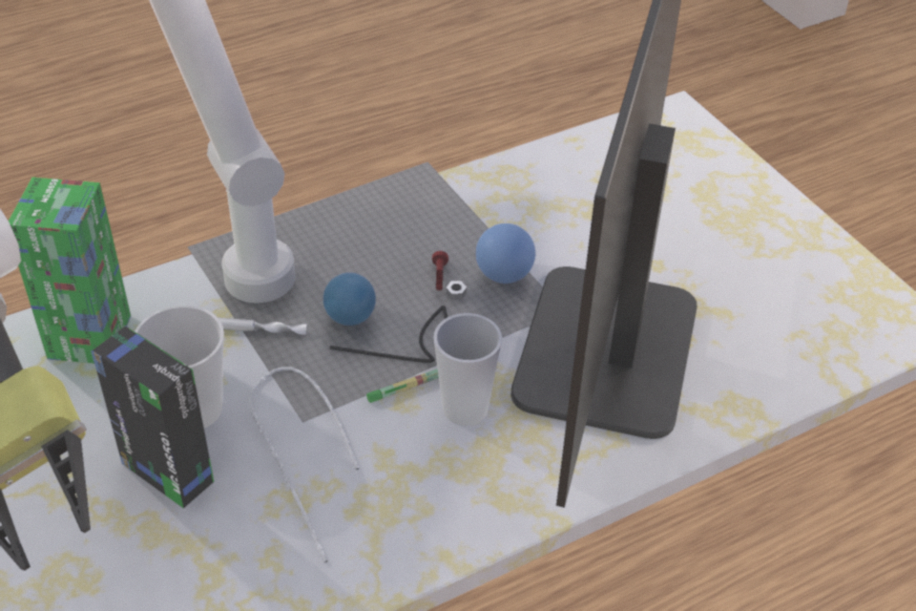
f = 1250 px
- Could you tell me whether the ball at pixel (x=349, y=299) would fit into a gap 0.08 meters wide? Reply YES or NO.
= YES.
